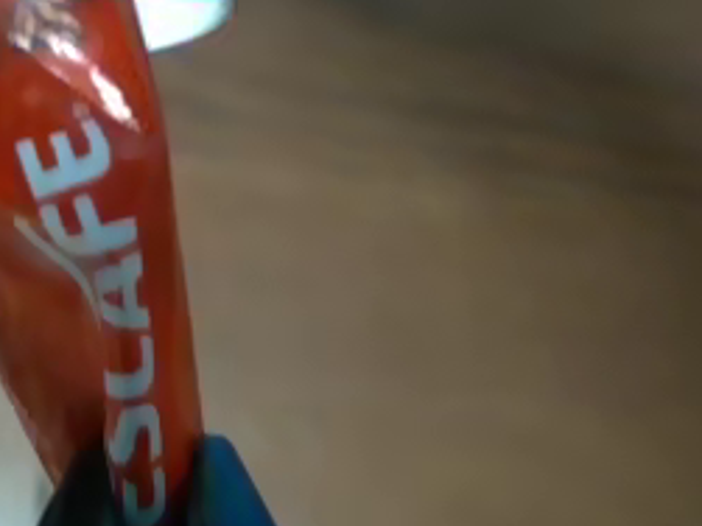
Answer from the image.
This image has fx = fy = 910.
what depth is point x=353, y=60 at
Roughly 0.275 metres.
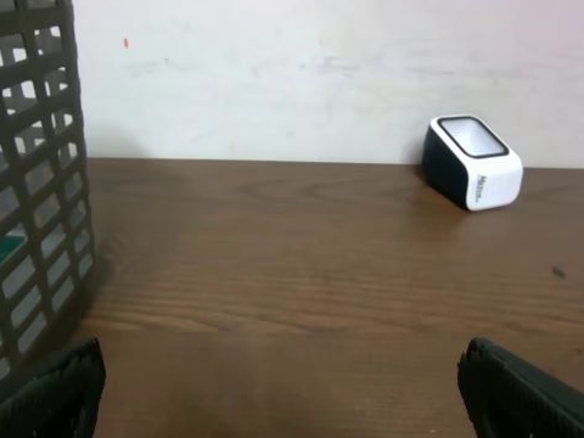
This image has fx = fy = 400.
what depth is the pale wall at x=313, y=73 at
Roughly 0.550 metres.
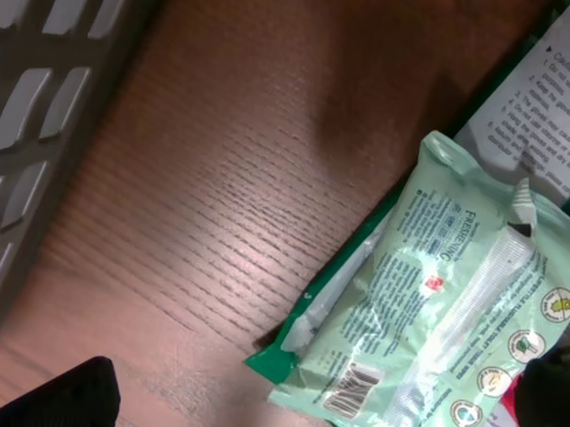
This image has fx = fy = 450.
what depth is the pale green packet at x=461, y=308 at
Roughly 0.160 metres.
